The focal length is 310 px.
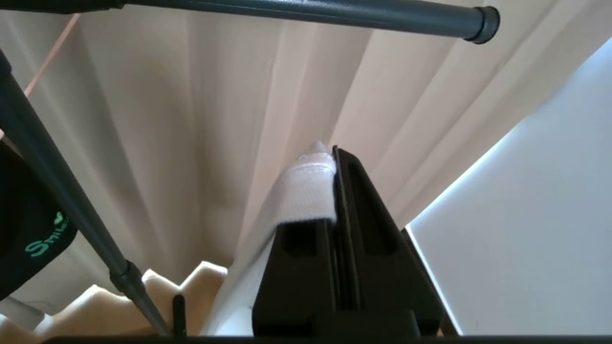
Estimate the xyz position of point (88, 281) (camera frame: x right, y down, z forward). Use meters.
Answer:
(-0.739, 0.375, 1.059)

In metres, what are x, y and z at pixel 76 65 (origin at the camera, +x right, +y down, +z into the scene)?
(-0.306, -0.144, 0.417)

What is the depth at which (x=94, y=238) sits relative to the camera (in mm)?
319

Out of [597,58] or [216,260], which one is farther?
[216,260]

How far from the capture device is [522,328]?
38.80 inches

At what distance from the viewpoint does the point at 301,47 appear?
50.5 centimetres

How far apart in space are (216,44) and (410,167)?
694 millimetres

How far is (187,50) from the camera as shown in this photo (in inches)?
19.13

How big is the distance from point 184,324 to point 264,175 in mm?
707

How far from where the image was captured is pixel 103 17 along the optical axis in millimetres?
379

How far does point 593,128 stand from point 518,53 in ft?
1.034

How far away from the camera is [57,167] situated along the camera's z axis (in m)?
0.236

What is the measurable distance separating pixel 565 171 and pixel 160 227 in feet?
3.541

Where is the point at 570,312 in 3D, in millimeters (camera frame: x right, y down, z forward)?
(736, 389, 852)

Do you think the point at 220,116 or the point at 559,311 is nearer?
the point at 220,116

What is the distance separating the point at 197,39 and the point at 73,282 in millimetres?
955

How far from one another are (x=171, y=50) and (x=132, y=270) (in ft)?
1.068

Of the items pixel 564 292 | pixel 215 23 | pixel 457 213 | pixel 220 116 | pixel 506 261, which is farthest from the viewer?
pixel 457 213

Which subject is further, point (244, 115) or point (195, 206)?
point (195, 206)

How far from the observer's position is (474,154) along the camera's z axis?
1015 millimetres

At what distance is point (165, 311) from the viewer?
1.133 meters

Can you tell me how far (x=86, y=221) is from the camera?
0.293m

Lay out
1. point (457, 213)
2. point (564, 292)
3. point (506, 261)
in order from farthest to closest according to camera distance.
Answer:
point (457, 213) > point (506, 261) > point (564, 292)
